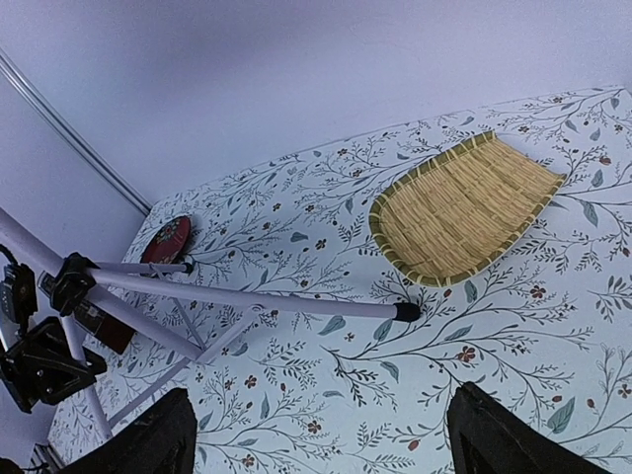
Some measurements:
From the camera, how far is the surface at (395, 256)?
34.0 cm
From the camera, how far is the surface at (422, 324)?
31.3 cm
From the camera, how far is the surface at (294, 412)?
31.7 cm
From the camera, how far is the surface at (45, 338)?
24.8 cm
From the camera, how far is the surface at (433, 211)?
37.8 cm
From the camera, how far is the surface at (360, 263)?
39.9 cm
